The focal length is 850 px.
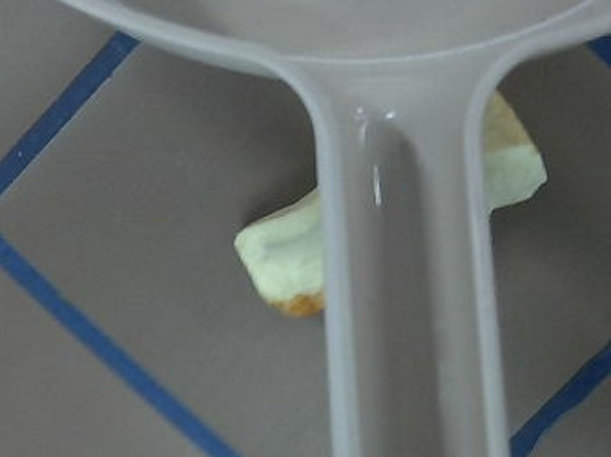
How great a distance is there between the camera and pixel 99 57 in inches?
14.40

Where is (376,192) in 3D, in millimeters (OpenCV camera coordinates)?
(13, -7, 156)

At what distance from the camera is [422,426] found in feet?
0.481

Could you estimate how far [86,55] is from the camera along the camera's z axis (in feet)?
1.201

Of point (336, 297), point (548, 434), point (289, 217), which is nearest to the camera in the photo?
point (336, 297)

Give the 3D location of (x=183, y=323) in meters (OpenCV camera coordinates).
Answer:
(-0.052, 0.041, 0.364)

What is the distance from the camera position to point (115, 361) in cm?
36.8

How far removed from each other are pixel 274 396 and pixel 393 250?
0.719ft

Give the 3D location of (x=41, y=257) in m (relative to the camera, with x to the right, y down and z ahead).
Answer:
(-0.113, 0.013, 0.370)

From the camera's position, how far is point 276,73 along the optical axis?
0.161 m

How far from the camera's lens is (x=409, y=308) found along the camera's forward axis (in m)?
0.152

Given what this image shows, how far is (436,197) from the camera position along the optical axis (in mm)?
153

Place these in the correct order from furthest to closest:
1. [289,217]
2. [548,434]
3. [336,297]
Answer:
[548,434], [289,217], [336,297]

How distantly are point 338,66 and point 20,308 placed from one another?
0.838ft

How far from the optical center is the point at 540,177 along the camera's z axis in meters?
0.314

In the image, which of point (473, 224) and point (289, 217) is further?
point (289, 217)

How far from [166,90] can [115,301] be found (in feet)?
0.305

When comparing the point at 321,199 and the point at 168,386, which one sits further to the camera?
the point at 168,386

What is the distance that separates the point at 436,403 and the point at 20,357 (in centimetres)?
27.0

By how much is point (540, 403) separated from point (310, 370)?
9.8 centimetres

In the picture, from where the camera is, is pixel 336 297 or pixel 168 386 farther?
pixel 168 386

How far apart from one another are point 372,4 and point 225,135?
15.6 centimetres

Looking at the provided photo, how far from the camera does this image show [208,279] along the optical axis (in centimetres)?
36.3
